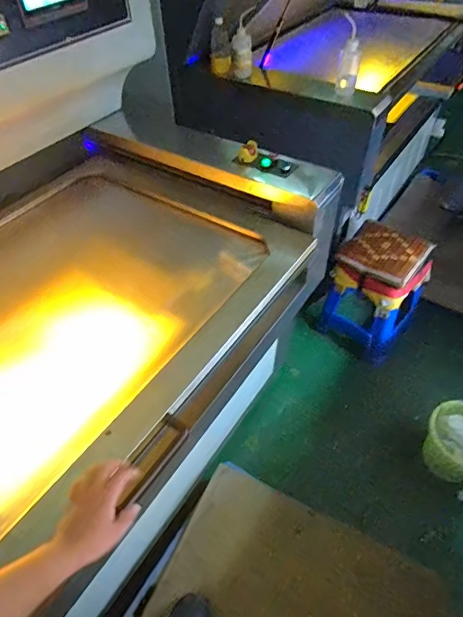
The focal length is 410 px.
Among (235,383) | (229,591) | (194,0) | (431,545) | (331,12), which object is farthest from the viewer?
(331,12)

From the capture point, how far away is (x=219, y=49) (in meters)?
1.66

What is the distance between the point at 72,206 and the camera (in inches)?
52.95

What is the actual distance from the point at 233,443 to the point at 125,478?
120.2 centimetres

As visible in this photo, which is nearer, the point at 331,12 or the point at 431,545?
the point at 431,545

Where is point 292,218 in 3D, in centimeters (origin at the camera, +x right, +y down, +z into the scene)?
(16.8, -24.9, 112.9)

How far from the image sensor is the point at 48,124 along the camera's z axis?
119.8 cm

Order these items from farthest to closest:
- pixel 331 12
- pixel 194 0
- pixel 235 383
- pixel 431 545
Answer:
pixel 331 12 → pixel 194 0 → pixel 431 545 → pixel 235 383

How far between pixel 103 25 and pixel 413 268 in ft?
4.38

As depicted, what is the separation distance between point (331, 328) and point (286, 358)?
267 mm

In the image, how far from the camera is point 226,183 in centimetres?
119.5

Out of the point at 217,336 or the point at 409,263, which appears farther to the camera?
the point at 409,263

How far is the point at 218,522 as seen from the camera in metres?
1.38

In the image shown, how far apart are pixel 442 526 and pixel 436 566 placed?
0.15 metres

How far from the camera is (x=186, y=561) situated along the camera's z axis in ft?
4.33

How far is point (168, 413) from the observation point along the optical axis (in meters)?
0.79

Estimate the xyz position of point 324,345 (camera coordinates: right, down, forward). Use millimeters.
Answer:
(450, 180, 1991)

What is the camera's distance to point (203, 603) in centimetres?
124.8

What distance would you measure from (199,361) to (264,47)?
149.8 centimetres

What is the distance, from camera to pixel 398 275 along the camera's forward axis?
1.59 m

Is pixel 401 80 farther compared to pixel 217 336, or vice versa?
pixel 401 80

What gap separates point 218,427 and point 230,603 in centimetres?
52.8

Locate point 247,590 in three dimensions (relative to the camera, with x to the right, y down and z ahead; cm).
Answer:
(4.9, 86.3, 126.0)
